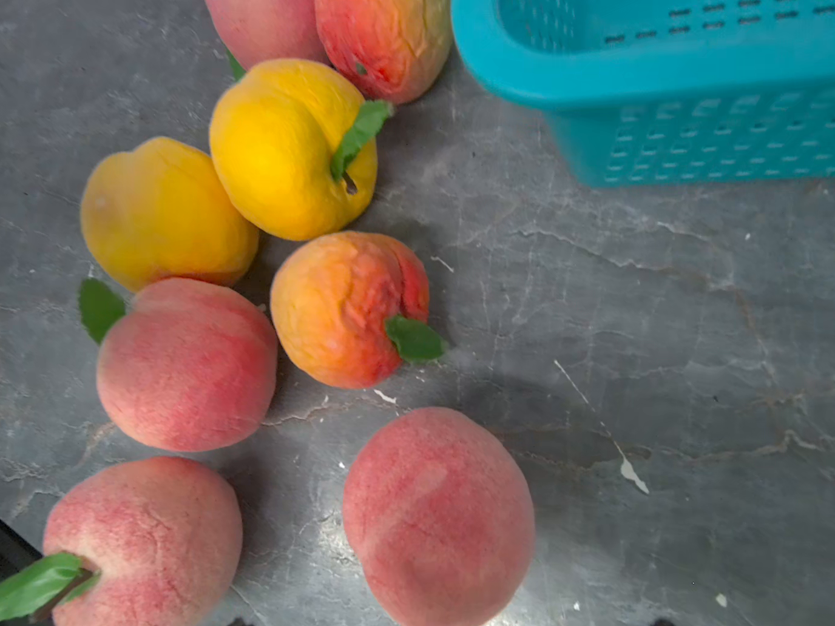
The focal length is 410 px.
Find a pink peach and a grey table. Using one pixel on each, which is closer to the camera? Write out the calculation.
Pink peach: at (441, 523), depth: about 13.0 cm
Grey table: at (766, 377), depth: about 17.5 cm
Comparison: 13.0 < 17.5
Closer: pink peach
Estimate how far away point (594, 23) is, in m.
0.216
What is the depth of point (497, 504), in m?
0.136
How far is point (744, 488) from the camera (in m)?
0.170
